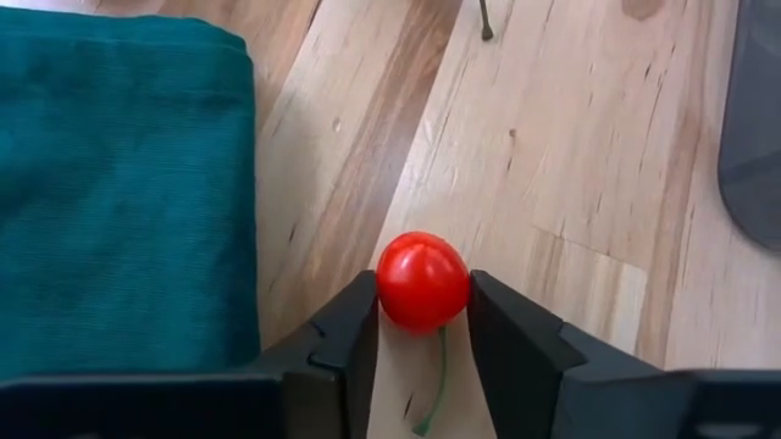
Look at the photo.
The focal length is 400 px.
Determine the physical width of the red cherry located at (421, 268). -> 24 millimetres.
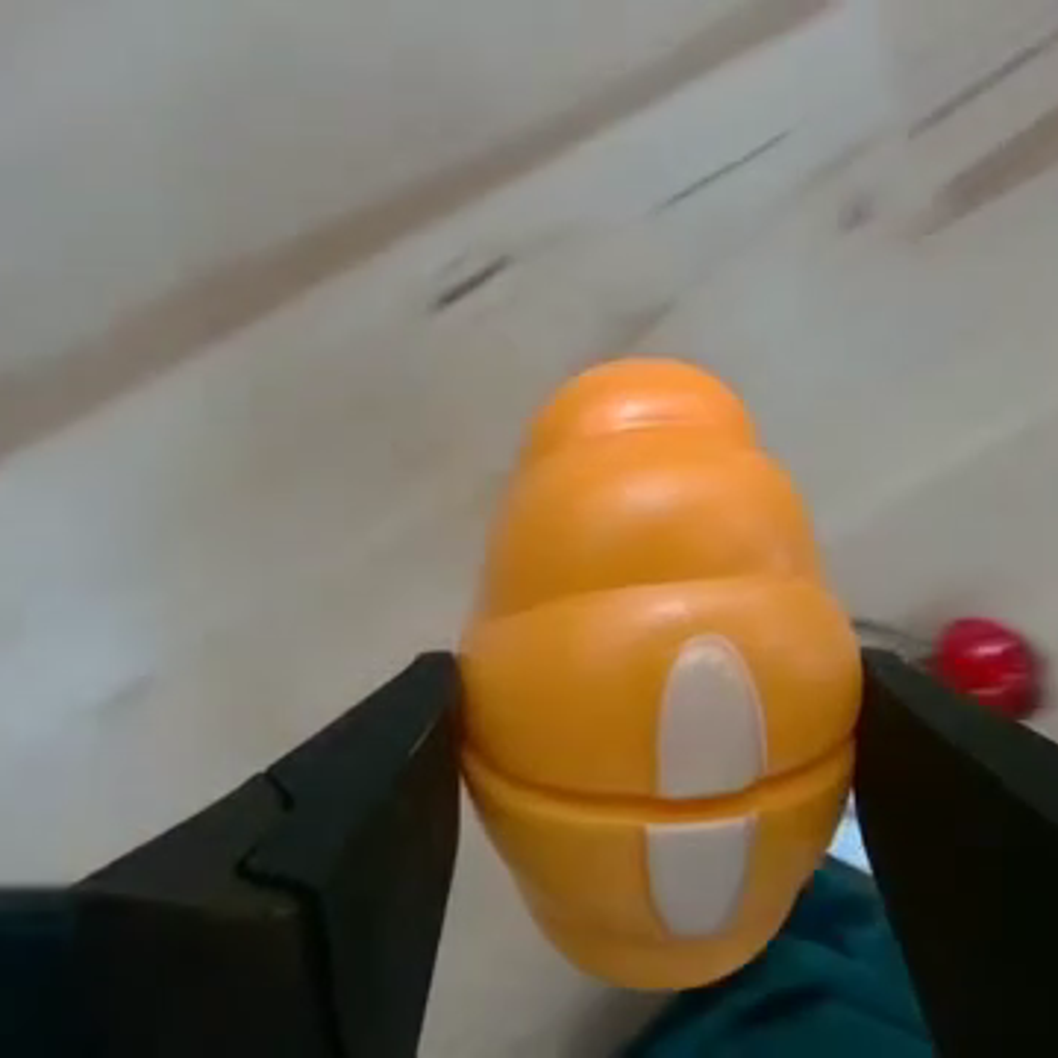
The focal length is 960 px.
Determine the physical width of the orange ribbed toy vegetable located at (659, 656). -> 40 millimetres.
